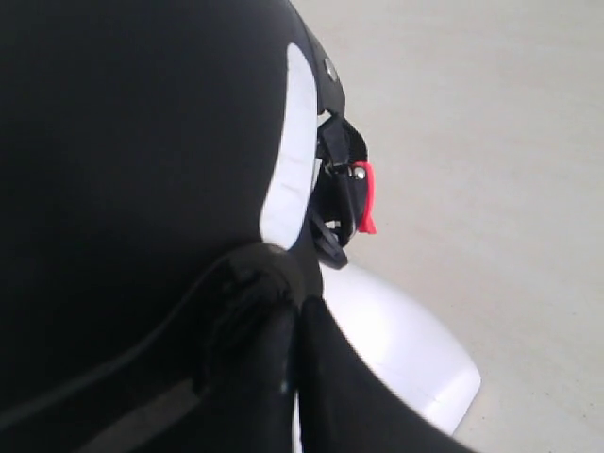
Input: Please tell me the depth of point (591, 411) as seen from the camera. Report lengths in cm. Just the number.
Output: 28.7
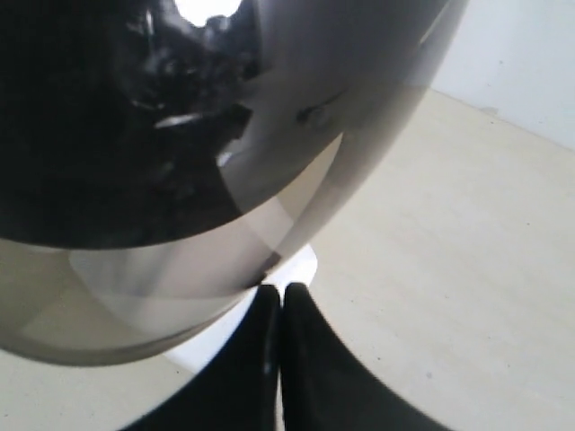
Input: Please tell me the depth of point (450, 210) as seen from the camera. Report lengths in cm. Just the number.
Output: 44.5
